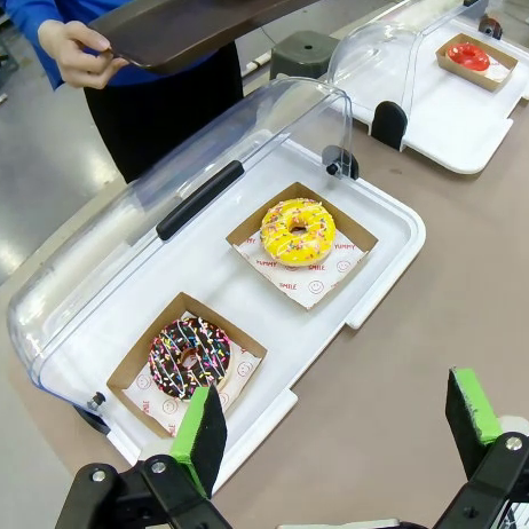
Q1. open gripper how much for the donut at <298, 228>?
A1. 4 inches.

Q2. Tell me the distance from the camera to the brown box at <506, 60>.
A2. 29 inches.

Q3. how far apart the brown box at <506, 60> and the donut at <298, 228>
A3. 24 inches.

